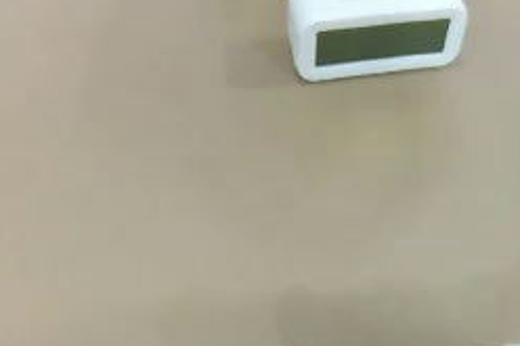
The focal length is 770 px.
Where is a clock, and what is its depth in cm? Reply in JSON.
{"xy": [391, 22], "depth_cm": 56.8}
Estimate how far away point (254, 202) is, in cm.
55.6
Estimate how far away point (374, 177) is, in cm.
57.2
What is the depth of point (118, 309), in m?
0.510
